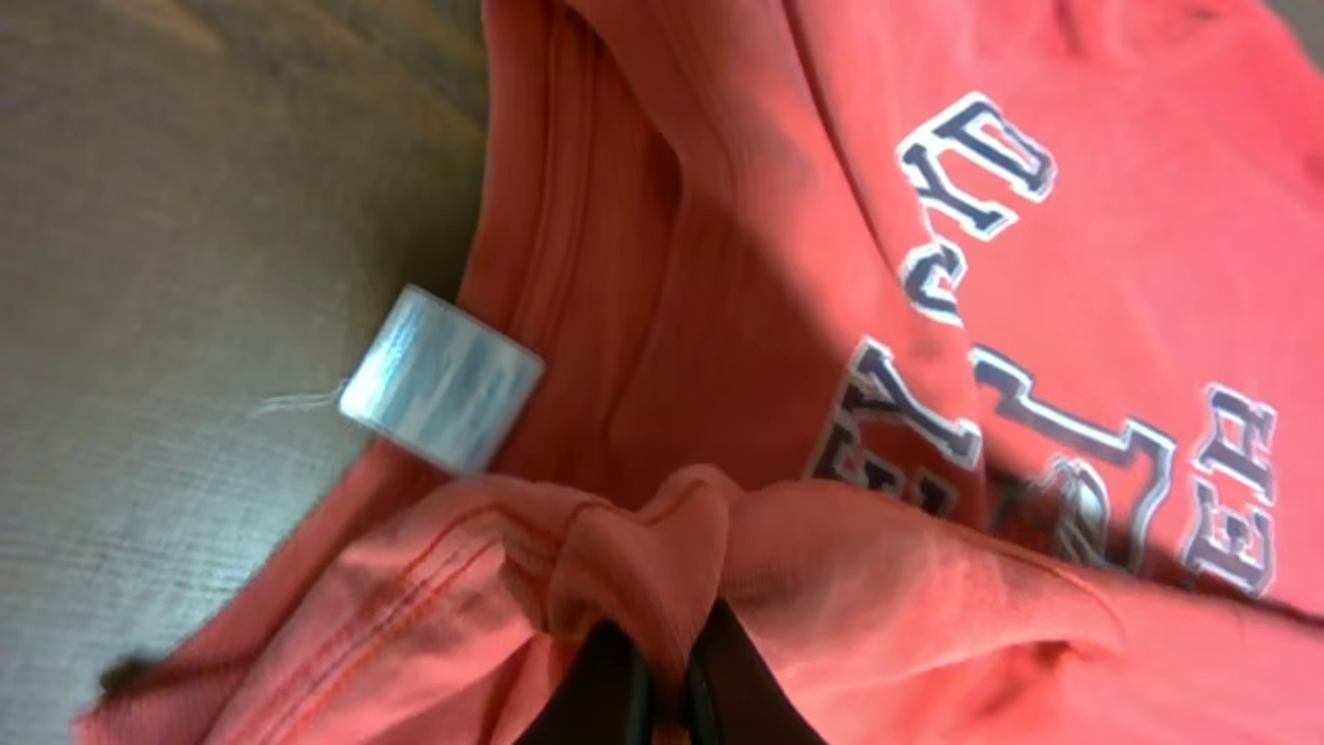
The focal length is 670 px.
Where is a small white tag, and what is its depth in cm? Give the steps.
Position in the image: (441, 377)
Opposite edges: (370, 344), (511, 426)
Size in pixels = √((511 - 370)² + (426 - 344)²) = 163 px
Actual size ≈ 3.7 cm
Distance from the camera = focal length × actual size / size in pixels = 670 × 3.7 / 163 = 15.2 cm
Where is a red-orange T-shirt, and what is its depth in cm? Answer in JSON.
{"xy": [704, 247], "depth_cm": 17.7}
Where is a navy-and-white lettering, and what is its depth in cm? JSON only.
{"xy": [1002, 379], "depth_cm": 22.8}
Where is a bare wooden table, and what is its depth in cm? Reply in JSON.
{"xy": [187, 228], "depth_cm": 14.0}
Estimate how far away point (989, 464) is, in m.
0.229
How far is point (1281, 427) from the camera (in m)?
0.286
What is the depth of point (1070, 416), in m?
0.242
